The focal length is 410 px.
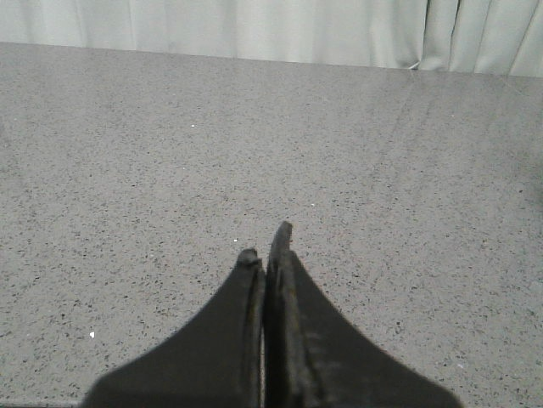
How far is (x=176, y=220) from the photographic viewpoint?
1.296 ft

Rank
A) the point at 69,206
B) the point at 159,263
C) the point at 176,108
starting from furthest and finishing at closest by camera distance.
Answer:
the point at 176,108 > the point at 69,206 > the point at 159,263

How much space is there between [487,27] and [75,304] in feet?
2.54

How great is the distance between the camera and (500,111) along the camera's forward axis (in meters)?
0.67

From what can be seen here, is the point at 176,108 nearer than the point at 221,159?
No

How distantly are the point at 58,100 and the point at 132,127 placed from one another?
13.6 centimetres

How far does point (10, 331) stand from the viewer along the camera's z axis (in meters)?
0.29

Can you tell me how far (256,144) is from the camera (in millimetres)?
524

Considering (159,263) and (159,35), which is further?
(159,35)

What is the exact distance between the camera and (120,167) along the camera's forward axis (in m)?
0.46

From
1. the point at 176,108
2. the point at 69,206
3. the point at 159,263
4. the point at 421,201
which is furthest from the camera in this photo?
the point at 176,108

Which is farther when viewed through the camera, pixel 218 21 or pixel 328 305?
pixel 218 21

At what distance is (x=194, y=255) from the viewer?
35.9 centimetres

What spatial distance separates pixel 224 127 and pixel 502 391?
413 mm

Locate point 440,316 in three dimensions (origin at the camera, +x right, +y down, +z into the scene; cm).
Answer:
(13.0, 10.1, 32.4)

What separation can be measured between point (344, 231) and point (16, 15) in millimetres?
721

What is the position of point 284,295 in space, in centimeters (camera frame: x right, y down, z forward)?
(0.3, 2.4, 9.3)

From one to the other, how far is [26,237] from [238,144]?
0.825 feet

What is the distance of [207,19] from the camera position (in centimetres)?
74.7

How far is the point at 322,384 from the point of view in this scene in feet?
0.20

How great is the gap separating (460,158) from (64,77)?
23.33 inches

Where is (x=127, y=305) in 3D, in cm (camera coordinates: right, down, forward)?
(-10.8, 9.0, 31.2)

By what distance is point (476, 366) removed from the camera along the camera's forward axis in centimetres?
29.1
